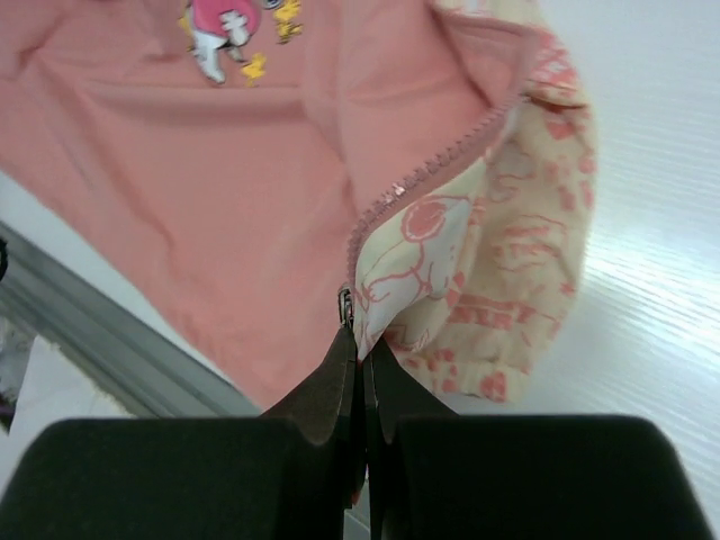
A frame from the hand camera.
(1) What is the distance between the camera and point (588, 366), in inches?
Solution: 10 in
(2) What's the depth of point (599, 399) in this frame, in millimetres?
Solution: 244 mm
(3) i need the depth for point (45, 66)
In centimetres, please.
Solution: 50 cm
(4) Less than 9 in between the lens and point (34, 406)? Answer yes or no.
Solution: no
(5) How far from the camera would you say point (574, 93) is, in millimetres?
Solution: 230 mm
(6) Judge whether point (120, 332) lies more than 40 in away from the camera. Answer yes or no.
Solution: no
